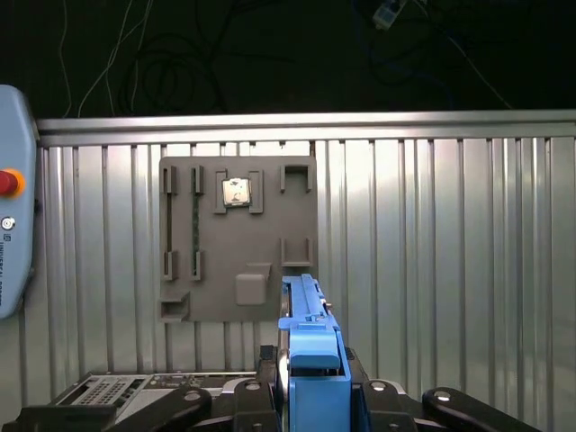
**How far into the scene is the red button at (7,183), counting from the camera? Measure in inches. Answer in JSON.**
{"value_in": 16.6}

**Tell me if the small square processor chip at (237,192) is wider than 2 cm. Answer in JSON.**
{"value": true}

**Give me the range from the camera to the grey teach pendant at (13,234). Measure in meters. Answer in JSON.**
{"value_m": 0.439}

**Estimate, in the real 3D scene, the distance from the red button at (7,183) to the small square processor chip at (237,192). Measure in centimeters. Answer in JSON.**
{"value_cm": 27.3}

